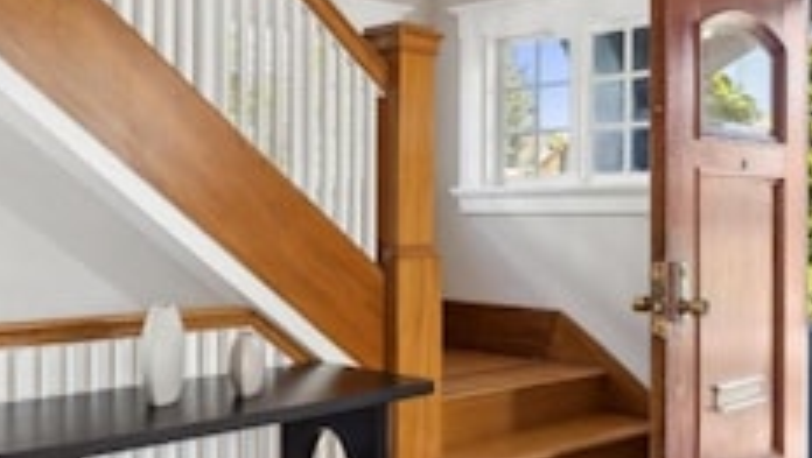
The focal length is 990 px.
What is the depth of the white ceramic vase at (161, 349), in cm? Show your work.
Opposite edges: (162, 305), (159, 407)
Physical size ~ 24.7 cm
Apparent size = sqrt((162 - 159)**2 + (407 - 305)**2) = 102 px
Depth = focal length * physical size / apparent size = 990 * 24.7 / 102 = 239.7 cm
